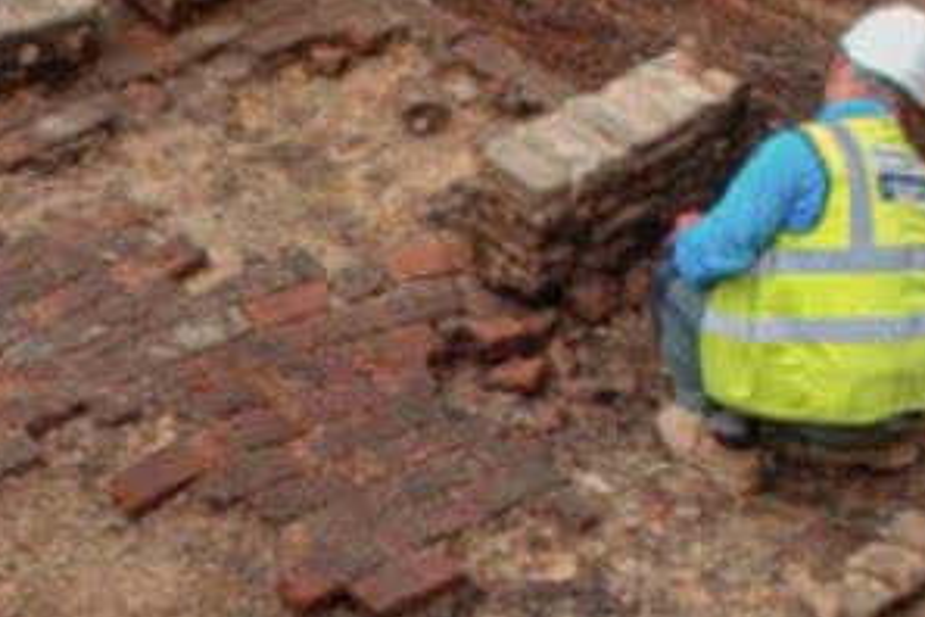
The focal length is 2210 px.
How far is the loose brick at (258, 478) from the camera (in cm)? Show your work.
Endpoints: (200, 495), (298, 454)
Actual size ≈ 26.1 cm
Size in pixels = √((298 − 200)² + (495 − 454)²) = 106 px
Distance from the camera = focal length × actual size / size in pixels = 2210 × 26.1 / 106 = 544.2 cm
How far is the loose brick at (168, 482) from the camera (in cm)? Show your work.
Endpoints: (113, 506), (215, 445)
Actual size ≈ 29.1 cm
Size in pixels = √((215 − 113)² + (506 − 445)²) = 119 px
Distance from the camera = focal length × actual size / size in pixels = 2210 × 29.1 / 119 = 540.4 cm
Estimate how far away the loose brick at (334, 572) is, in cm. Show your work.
Endpoints: (276, 590), (392, 548)
Actual size ≈ 28.7 cm
Size in pixels = √((392 − 276)² + (590 − 548)²) = 123 px
Distance from the camera = focal length × actual size / size in pixels = 2210 × 28.7 / 123 = 515.7 cm
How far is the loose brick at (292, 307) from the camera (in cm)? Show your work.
Endpoints: (247, 319), (329, 291)
Actual size ≈ 23.6 cm
Size in pixels = √((329 − 247)² + (319 − 291)²) = 87 px
Distance from the camera = focal length × actual size / size in pixels = 2210 × 23.6 / 87 = 599.5 cm
